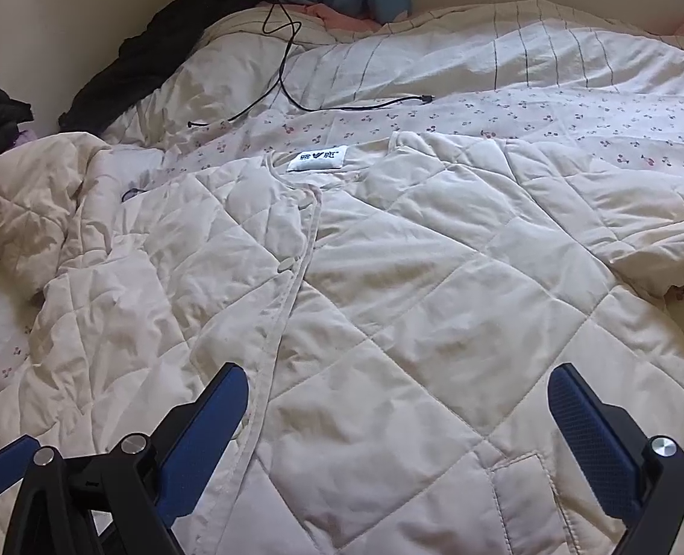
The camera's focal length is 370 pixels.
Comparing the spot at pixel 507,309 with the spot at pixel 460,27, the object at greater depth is the spot at pixel 460,27.
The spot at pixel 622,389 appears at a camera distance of 16 cm.
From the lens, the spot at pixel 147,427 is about 20 cm away.
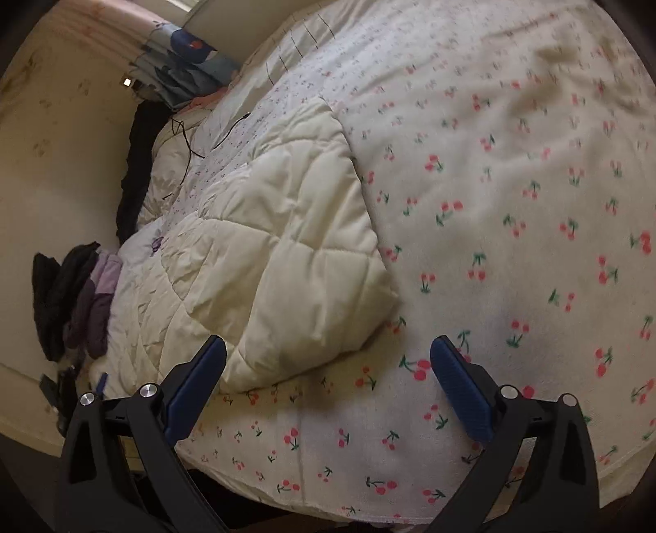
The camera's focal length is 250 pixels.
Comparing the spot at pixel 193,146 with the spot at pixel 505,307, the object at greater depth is the spot at pixel 193,146.
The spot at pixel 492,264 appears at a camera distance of 12 cm.
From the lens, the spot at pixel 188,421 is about 7 cm away.
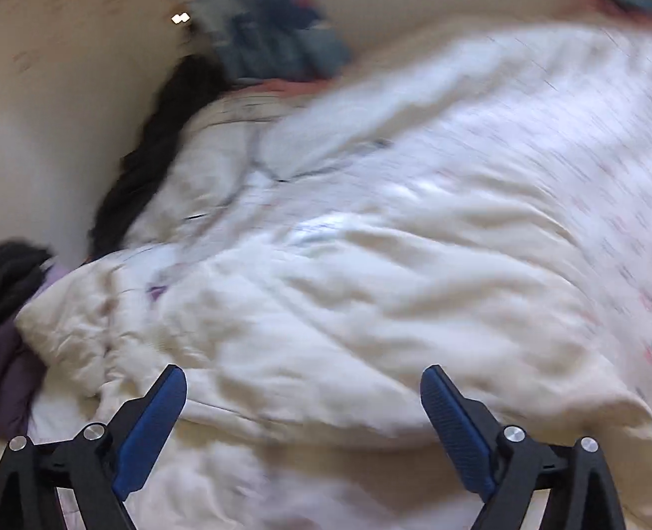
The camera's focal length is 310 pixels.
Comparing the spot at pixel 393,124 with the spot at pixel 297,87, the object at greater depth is the spot at pixel 297,87.
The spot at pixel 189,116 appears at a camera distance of 76 cm.
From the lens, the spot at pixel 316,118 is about 60 cm away.
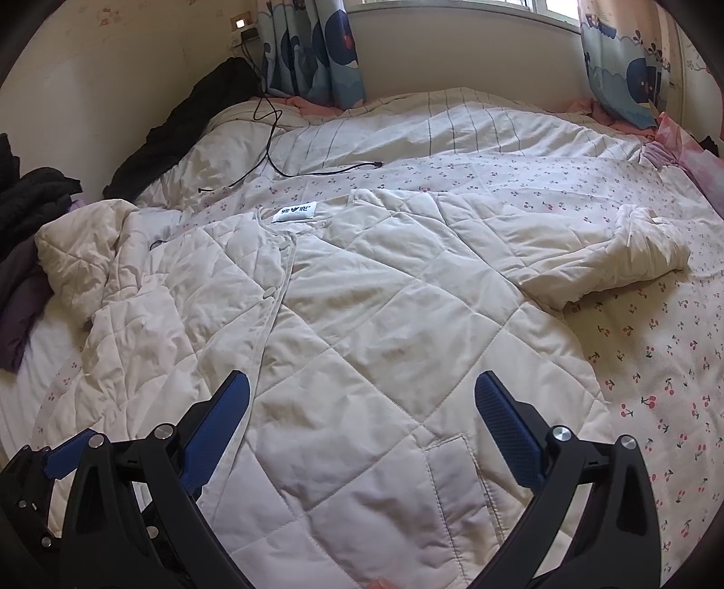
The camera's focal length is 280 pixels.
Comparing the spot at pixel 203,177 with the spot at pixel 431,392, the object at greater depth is the spot at pixel 203,177.
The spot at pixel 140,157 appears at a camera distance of 53 cm.
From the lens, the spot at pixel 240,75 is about 69 cm away.
